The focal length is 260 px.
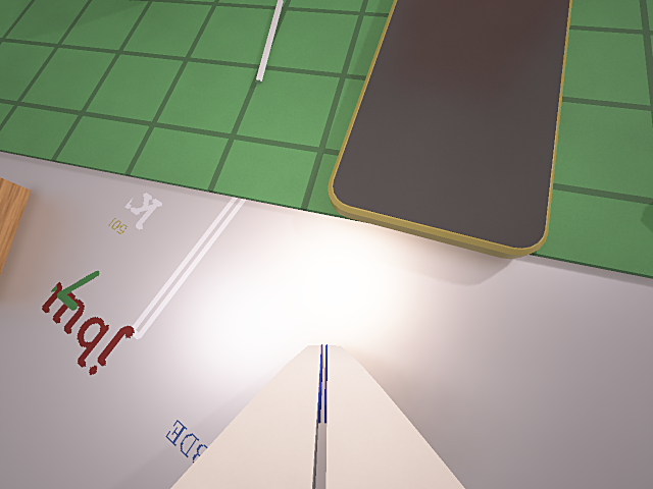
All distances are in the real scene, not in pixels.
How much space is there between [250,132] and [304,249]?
2.39 inches

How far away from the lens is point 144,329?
9.9 centimetres

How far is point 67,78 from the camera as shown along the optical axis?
14.1 cm

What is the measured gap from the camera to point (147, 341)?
97 mm

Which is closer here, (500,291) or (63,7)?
(500,291)

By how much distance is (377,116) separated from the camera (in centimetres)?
10.4

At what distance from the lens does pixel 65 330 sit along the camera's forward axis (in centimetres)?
10.1

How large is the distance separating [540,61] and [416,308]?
4.36 inches

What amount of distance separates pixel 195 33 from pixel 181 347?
6.33 inches

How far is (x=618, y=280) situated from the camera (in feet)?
0.289

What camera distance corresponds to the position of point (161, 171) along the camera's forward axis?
117 millimetres

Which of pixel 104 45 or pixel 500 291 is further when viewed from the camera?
pixel 104 45

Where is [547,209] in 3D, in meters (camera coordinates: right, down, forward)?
(0.074, -0.012, 0.087)

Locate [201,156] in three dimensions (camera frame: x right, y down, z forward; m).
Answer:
(-0.056, -0.040, 0.117)

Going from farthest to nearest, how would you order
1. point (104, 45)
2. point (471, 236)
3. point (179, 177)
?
1. point (104, 45)
2. point (179, 177)
3. point (471, 236)

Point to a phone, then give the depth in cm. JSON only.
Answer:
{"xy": [459, 124], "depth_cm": 10.0}

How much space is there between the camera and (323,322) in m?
0.093

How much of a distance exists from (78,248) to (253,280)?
0.080 meters
